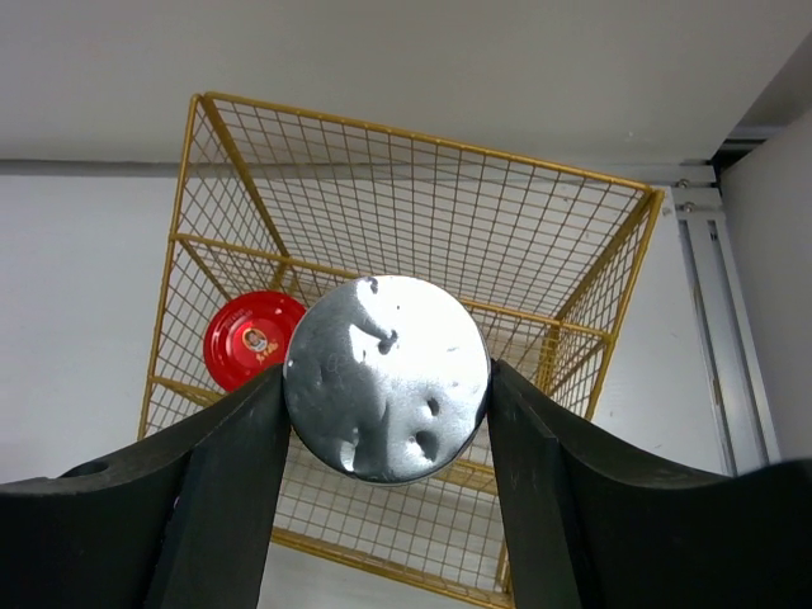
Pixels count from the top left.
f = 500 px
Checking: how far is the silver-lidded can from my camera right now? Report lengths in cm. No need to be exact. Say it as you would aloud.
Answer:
thirteen centimetres
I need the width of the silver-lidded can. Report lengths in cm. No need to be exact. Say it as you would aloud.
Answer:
five centimetres
